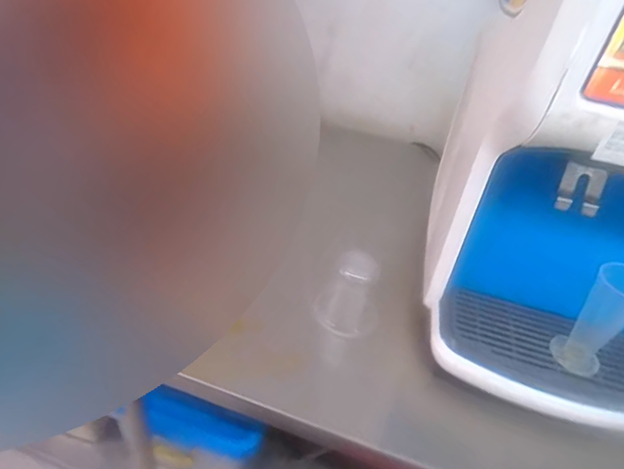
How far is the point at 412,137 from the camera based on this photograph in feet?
3.60

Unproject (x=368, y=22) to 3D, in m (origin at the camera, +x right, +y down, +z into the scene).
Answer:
(0.119, -0.456, 0.976)

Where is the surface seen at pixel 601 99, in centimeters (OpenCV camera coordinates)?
(21.2, -10.1, 35.8)

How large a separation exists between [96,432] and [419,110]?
115.3cm

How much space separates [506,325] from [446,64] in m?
0.62

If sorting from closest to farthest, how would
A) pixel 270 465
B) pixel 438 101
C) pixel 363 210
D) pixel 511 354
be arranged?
pixel 511 354
pixel 363 210
pixel 438 101
pixel 270 465

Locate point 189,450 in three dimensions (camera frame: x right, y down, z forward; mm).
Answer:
(-259, 445, 993)

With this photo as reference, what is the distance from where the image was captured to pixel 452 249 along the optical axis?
22.41 inches

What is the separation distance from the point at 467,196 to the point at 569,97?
177 millimetres

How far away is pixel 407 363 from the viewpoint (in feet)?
2.61

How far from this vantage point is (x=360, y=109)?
106.7cm

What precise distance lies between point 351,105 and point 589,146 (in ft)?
2.41

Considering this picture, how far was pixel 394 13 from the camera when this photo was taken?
95.2cm

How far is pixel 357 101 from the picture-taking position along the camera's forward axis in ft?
3.48

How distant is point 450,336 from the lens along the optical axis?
0.59 m

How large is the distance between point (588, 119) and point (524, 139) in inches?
2.01

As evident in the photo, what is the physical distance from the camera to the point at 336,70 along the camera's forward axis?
1040mm

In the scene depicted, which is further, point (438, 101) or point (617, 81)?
point (438, 101)

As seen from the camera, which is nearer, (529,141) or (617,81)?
(617,81)

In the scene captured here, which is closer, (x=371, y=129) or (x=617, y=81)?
(x=617, y=81)

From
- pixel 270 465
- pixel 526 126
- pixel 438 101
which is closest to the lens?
pixel 526 126

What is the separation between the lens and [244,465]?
3.997 ft

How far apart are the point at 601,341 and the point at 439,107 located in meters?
0.64
